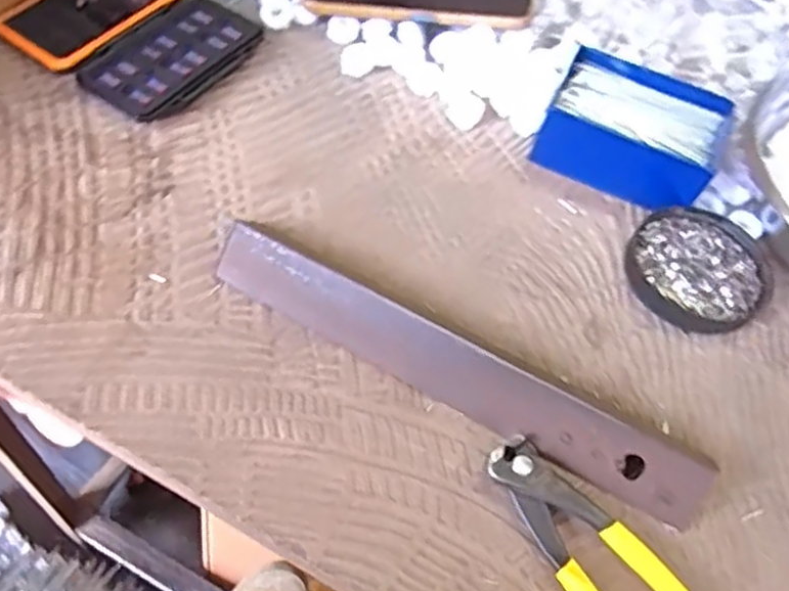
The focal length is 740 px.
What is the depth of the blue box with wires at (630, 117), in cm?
49.2
